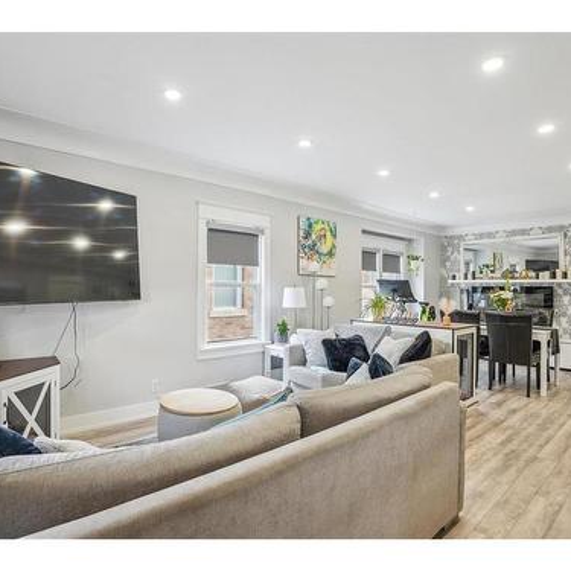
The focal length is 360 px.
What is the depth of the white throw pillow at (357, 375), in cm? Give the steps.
Edges: (367, 364), (347, 384)
Physical size ~ 16.5 cm
Size in the image = sqrt((367 - 347)**2 + (384 - 364)**2) = 28 px
Distance from the camera = focal length * physical size / size in the image = 360 * 16.5 / 28 = 212.1 cm
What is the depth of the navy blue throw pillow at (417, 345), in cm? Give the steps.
Edges: (427, 330), (399, 364)
Physical size ~ 34.5 cm
Size in the image = sqrt((427 - 399)**2 + (364 - 330)**2) = 44 px
Distance from the camera = focal length * physical size / size in the image = 360 * 34.5 / 44 = 282.3 cm
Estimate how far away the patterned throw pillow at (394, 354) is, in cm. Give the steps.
Edges: (414, 337), (393, 368)
Physical size ~ 31.6 cm
Size in the image = sqrt((414 - 393)**2 + (368 - 337)**2) = 37 px
Distance from the camera = focal length * physical size / size in the image = 360 * 31.6 / 37 = 307.5 cm
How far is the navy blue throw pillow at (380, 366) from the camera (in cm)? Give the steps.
Edges: (376, 352), (376, 378)
Physical size ~ 15.2 cm
Size in the image = 378 - 352 = 26 px
Distance from the camera = focal length * physical size / size in the image = 360 * 15.2 / 26 = 210.5 cm
